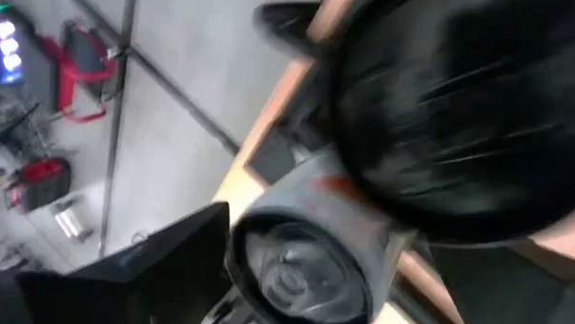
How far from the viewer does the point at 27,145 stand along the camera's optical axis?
2.729 meters

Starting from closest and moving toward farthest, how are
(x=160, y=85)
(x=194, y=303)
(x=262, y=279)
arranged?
1. (x=194, y=303)
2. (x=262, y=279)
3. (x=160, y=85)

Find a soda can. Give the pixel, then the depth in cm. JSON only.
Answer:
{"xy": [300, 267], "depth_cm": 9.1}

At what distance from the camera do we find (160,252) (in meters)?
0.070

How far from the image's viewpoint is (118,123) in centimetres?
197.0

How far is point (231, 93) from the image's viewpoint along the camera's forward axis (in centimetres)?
137.4

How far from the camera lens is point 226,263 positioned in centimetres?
10.0

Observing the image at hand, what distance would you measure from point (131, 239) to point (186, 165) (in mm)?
1307

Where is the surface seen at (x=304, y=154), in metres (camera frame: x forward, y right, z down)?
(0.248, 0.014, -0.006)

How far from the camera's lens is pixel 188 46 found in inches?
54.76

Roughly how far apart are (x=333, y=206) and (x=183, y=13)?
1.465 meters

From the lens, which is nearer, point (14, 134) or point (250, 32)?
point (250, 32)

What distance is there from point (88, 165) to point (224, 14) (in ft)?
6.325

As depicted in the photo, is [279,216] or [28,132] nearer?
[279,216]

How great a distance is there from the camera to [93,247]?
320.5 cm

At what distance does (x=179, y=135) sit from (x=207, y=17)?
0.671m

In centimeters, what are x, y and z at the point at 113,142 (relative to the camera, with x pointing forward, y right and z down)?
(209.1, -118.0, -13.4)

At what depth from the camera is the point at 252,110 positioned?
53.31 inches
